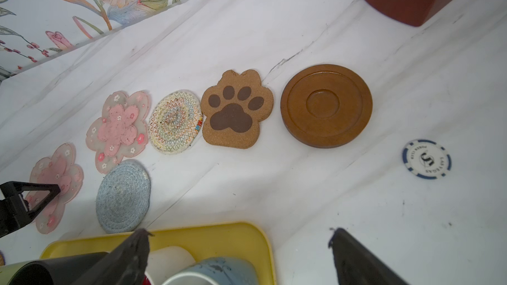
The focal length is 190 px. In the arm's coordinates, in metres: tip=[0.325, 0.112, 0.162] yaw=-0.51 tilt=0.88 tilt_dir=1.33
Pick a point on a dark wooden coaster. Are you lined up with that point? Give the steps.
Dark wooden coaster: at (326, 105)
Where the gripper would land, going straight down: (274, 221)
Error right in the image: about 0.079 m
Error up in the image: about 0.130 m
Image right, in the arm's axes = (cos(yaw), sin(yaw)) = (cos(-0.51), sin(-0.51)) = (0.873, -0.488)
Image up, in the arm's axes = (-sin(yaw), cos(yaw)) = (0.488, 0.873)
Move = error right * image right + error up * image up = 0.079 * (0.873, -0.488) + 0.130 * (0.488, 0.873) = (0.132, 0.075) m
New position = tip + move = (0.325, 0.112) + (0.132, 0.075) = (0.457, 0.187) m
Length of the move = sqrt(0.132^2 + 0.075^2) = 0.152 m
Lined up (within 0.02 m)? 0.152 >= 0.02, so no
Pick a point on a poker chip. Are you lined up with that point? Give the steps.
Poker chip: at (426, 159)
Where the gripper would land, going straight down: (274, 221)
Error right in the image: about 0.168 m
Error up in the image: about 0.058 m
Image right, in the arm's axes = (cos(yaw), sin(yaw)) = (cos(-0.51), sin(-0.51)) = (0.873, -0.488)
Image up, in the arm's axes = (-sin(yaw), cos(yaw)) = (0.488, 0.873)
Move = error right * image right + error up * image up = 0.168 * (0.873, -0.488) + 0.058 * (0.488, 0.873) = (0.175, -0.031) m
New position = tip + move = (0.325, 0.112) + (0.175, -0.031) = (0.500, 0.081) m
Length of the move = sqrt(0.175^2 + (-0.031)^2) = 0.178 m
Lined up (within 0.02 m)? 0.178 >= 0.02, so no
